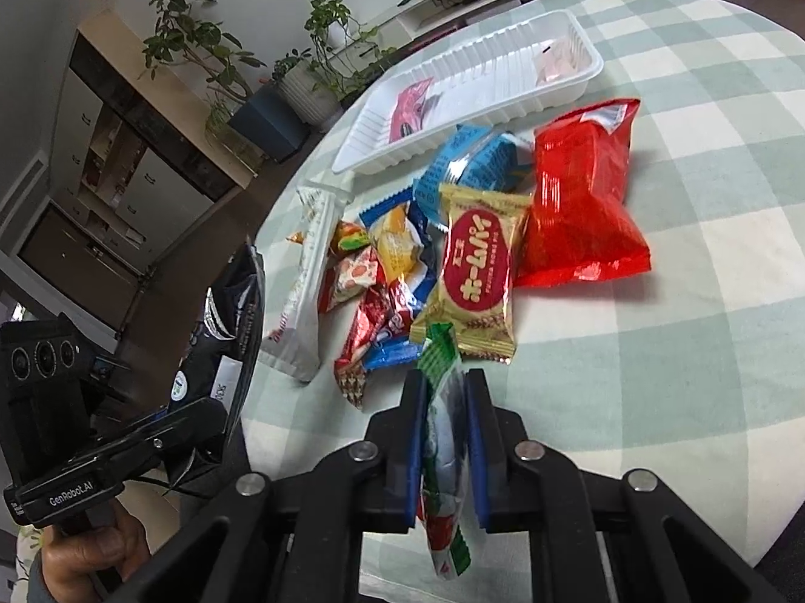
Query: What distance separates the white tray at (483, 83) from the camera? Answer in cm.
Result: 37.0 cm
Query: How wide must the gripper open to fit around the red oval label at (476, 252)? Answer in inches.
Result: 1.3 in
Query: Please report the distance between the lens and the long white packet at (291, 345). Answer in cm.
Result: 23.3 cm
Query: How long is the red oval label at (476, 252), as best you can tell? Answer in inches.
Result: 2.1 in
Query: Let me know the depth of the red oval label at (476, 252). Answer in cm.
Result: 18.3 cm
